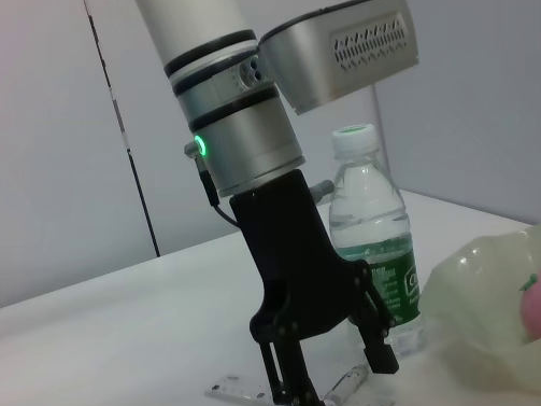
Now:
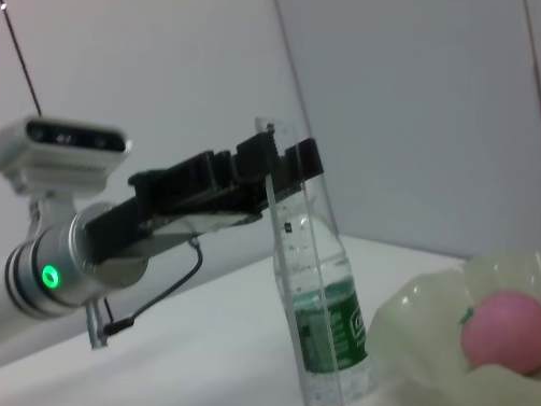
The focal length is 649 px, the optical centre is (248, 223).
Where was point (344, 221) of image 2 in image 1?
[401, 175]
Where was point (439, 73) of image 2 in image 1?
[522, 23]
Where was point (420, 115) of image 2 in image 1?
[496, 67]
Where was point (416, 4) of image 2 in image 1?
out of view
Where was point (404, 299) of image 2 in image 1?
[462, 260]
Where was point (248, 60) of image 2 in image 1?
out of view
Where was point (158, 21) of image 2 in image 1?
out of view
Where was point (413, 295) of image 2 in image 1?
[472, 257]
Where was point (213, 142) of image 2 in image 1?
hidden
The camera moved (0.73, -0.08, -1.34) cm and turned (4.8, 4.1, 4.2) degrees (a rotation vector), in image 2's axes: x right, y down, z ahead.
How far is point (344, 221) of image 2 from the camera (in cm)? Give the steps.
Same point in image 1: (401, 175)
Lens distortion: small
Without the rotation = (401, 175) rotated by (-4.8, -4.1, -4.2) degrees = (350, 221)
Parallax in x = 350 - 344 = 6 px, too small to triangulate
Depth by eye ≈ 95.2 cm
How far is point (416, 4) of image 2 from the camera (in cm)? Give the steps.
Same point in image 1: out of view, so can't triangulate
Depth by eye ≈ 67.7 cm
